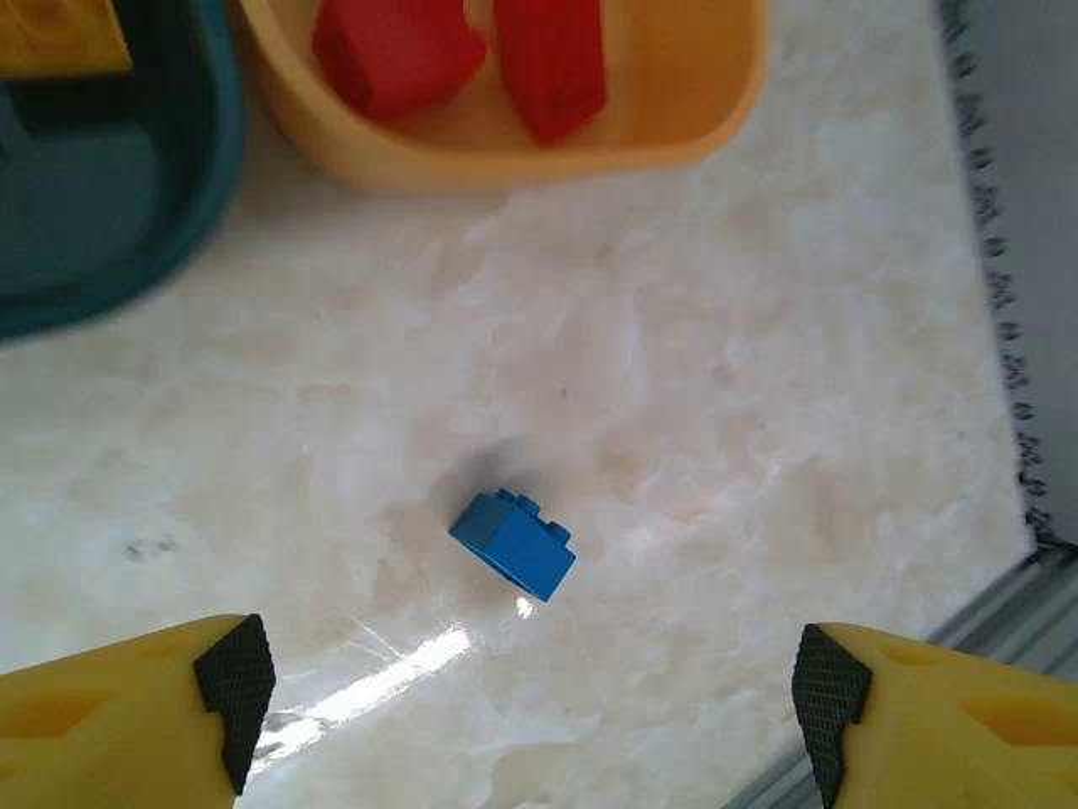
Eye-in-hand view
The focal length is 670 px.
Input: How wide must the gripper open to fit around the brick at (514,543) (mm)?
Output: 24mm
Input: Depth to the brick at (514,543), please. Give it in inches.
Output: 8.6in
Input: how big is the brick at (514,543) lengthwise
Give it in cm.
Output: 4.2cm
